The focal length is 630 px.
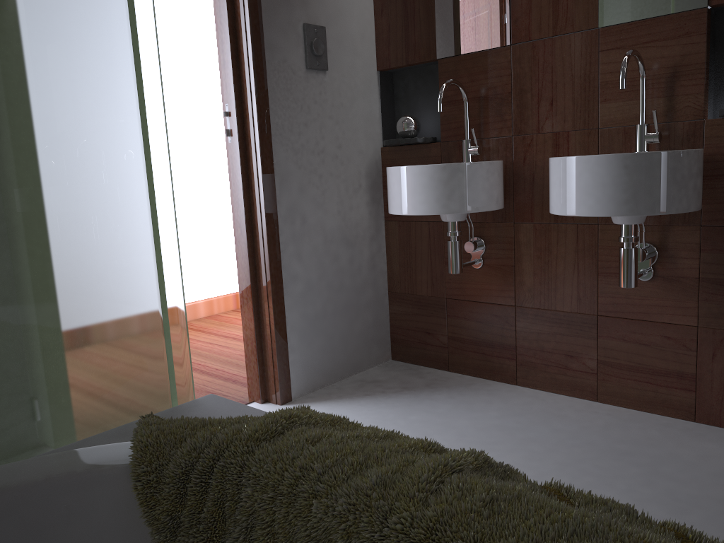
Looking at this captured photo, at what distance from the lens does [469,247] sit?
2414 millimetres

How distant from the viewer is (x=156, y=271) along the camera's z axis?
1.13 m

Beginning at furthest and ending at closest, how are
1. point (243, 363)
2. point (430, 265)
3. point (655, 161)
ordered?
point (243, 363), point (430, 265), point (655, 161)

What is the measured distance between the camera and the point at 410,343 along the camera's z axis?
2767mm

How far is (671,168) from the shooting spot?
164cm

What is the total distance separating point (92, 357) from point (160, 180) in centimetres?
33

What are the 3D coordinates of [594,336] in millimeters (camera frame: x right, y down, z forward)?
(816, 229, 2197)

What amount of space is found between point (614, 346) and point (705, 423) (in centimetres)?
36

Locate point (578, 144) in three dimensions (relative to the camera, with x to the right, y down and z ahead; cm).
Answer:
(74, -43, 213)

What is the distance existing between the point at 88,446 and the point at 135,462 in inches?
8.4

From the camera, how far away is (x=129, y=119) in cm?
108

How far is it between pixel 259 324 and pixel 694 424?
1523 mm

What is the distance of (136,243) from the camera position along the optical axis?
3.61 ft

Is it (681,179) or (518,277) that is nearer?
(681,179)

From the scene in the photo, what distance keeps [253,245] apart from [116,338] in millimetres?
1257

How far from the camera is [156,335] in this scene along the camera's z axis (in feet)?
3.74

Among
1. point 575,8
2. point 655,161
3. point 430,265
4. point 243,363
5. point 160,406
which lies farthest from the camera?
point 243,363

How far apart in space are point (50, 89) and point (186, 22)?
3059mm

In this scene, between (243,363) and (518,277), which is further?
(243,363)

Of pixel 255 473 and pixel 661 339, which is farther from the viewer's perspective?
pixel 661 339

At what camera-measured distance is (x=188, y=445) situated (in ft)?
2.76

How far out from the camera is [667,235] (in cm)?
199

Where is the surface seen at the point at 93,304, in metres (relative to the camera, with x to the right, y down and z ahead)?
(-0.45, 0.06, 1.05)
